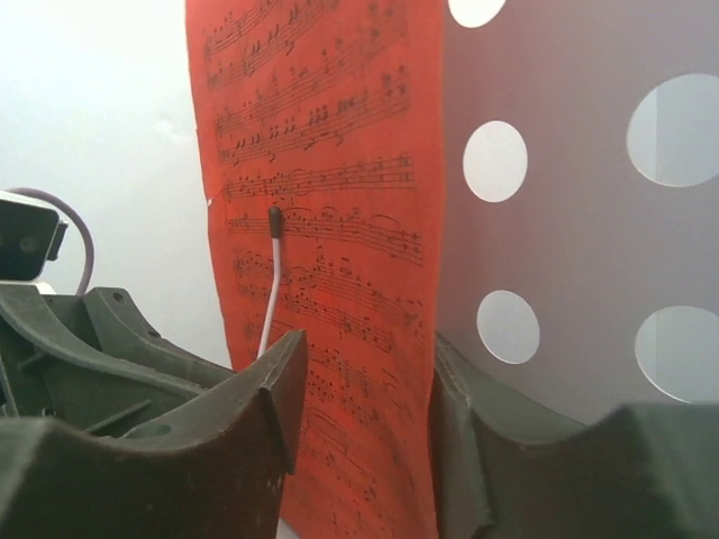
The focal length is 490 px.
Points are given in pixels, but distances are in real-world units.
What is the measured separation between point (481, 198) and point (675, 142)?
43 mm

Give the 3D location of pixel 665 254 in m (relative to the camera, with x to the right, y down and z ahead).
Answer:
(0.056, -0.003, 0.087)

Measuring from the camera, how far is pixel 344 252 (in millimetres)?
142

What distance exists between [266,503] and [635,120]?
9.5 centimetres

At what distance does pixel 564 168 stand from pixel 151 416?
0.182 m

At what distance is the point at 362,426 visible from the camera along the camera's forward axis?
15.6 centimetres

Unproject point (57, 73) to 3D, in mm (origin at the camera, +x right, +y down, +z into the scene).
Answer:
(-398, -258, 646)

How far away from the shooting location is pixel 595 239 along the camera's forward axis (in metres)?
0.097

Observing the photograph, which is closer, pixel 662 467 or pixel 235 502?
pixel 662 467

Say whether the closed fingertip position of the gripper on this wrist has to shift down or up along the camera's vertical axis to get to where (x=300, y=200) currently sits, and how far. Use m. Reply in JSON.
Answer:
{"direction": "up", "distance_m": 0.043}

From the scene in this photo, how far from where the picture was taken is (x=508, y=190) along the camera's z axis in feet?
0.363

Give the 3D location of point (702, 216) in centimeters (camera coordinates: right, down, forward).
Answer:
(5.9, -0.9, 8.2)

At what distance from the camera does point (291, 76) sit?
0.479ft

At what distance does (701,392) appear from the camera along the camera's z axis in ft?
0.286

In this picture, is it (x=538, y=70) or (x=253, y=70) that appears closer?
(x=538, y=70)

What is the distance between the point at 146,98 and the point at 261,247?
56.0cm

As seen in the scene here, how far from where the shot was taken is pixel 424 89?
10.4cm

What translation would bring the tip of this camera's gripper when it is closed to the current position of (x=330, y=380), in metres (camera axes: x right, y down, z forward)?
(-0.011, 0.017, 0.016)

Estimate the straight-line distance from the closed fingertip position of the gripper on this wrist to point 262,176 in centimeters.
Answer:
7.0

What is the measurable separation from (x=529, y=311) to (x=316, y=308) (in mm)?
76

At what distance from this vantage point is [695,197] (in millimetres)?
82

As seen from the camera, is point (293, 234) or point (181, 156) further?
point (181, 156)

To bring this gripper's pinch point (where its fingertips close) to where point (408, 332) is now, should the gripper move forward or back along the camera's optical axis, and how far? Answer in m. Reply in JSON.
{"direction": "back", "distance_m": 0.026}

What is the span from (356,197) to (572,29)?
63mm

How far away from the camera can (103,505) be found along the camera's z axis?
4.0 cm

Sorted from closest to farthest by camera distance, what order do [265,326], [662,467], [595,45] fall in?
[662,467]
[595,45]
[265,326]

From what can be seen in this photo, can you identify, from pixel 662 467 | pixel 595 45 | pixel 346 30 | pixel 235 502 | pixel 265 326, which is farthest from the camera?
pixel 265 326
